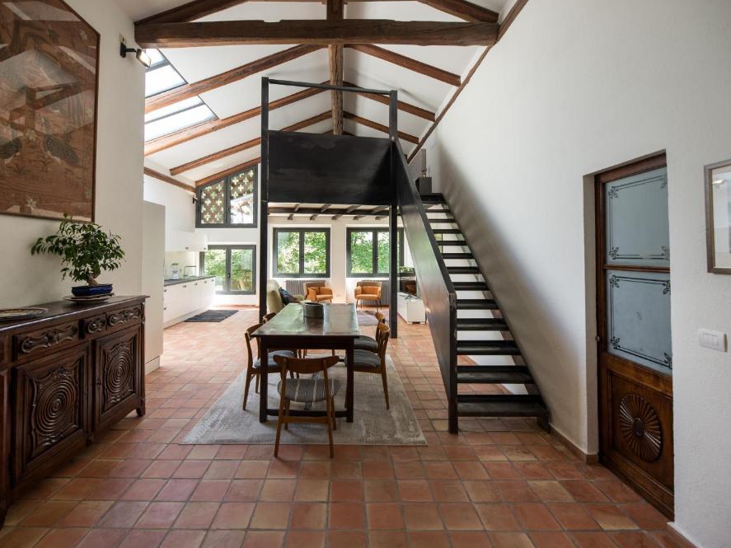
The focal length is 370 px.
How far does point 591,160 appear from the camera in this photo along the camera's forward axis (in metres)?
2.50

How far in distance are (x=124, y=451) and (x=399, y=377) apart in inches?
111

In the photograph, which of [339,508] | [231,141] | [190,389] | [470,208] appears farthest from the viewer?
[231,141]

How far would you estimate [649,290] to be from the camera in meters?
2.19

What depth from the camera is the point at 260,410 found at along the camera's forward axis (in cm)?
318

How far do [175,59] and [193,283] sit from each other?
5.06m

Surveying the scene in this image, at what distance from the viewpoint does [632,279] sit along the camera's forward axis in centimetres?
232

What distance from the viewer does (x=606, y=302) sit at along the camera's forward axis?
255 centimetres

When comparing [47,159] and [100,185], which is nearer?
[47,159]

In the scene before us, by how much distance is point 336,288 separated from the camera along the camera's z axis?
1159 centimetres

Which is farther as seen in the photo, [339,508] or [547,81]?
[547,81]

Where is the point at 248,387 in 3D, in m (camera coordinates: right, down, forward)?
(-1.11, 1.08, 3.46)

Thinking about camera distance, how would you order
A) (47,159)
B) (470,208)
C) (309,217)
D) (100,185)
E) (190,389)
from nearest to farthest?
(47,159), (100,185), (190,389), (470,208), (309,217)

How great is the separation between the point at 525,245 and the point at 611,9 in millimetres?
1845

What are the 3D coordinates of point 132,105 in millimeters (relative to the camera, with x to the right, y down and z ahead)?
(-2438, -1757, 3817)

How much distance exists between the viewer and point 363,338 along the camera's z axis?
4.01 m

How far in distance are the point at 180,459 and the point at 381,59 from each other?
616cm

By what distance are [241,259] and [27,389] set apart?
31.0 ft

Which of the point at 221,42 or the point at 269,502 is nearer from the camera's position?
the point at 269,502

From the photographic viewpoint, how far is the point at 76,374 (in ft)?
7.80

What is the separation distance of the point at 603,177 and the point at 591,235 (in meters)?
0.40

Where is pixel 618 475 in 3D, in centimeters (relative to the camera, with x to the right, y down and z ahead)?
(168, 134, 244)

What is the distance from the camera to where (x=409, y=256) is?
11068 mm
